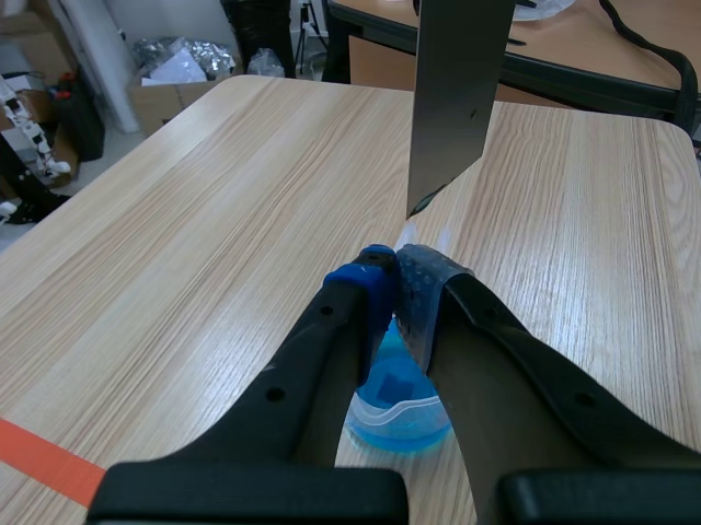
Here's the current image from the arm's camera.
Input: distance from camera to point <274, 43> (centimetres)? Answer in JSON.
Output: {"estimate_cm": 213.5}
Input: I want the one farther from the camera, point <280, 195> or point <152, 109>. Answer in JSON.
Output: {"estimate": "point <152, 109>"}
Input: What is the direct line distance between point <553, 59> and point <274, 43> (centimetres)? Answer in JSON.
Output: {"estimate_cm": 189.2}
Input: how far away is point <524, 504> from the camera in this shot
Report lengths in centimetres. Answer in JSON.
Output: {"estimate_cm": 4.3}
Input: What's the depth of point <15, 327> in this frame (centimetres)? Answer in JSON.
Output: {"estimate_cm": 33.8}
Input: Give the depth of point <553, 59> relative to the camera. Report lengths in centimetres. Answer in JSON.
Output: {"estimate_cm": 58.2}
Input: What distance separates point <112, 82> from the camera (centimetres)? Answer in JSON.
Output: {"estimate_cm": 202.8}
